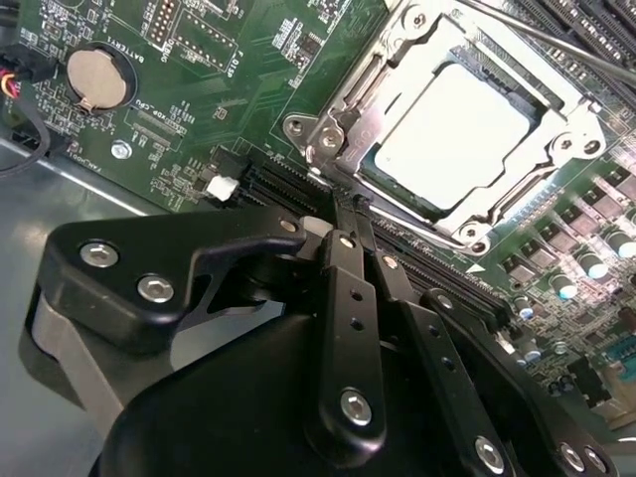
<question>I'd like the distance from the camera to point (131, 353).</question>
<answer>Roughly 6.8 centimetres from the viewpoint.</answer>
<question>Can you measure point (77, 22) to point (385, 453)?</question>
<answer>roughly 15.4 centimetres</answer>
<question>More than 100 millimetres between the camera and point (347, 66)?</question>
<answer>Yes.</answer>
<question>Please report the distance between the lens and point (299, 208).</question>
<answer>That's 16.1 centimetres.</answer>
